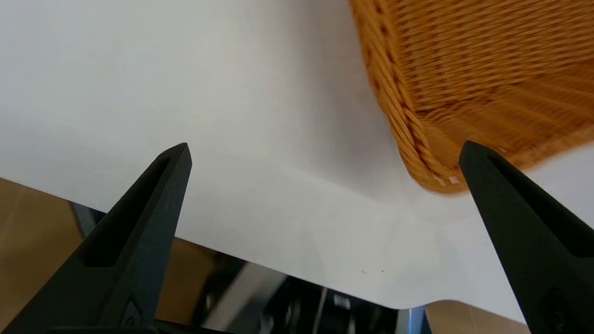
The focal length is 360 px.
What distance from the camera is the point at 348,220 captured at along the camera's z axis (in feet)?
0.915

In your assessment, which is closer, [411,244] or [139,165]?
[139,165]

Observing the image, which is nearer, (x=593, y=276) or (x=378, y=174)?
(x=593, y=276)

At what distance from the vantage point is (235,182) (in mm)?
256

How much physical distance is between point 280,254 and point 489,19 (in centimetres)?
24.7

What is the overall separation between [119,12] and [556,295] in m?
0.259

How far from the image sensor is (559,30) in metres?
0.293

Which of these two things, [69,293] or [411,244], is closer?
[69,293]

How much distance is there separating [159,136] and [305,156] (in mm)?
101

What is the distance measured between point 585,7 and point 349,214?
0.874 feet

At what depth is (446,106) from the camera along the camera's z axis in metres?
0.281

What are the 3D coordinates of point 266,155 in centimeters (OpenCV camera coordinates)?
(-2.2, -0.8, 25.8)

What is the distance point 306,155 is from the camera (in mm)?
264

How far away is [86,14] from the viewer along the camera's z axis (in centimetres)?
22.3

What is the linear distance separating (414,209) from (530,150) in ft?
0.309

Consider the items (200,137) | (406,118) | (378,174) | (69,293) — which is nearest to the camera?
(69,293)

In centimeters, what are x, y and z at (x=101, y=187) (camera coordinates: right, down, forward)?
(-12.8, 1.4, 23.7)

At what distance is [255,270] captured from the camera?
0.269 m

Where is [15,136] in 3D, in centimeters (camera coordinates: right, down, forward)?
(-17.4, -1.9, 22.3)

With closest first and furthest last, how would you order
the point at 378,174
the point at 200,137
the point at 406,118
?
the point at 406,118
the point at 200,137
the point at 378,174

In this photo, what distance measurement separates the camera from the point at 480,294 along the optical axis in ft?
1.045

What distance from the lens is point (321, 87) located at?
260 mm

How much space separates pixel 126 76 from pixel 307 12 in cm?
12.9
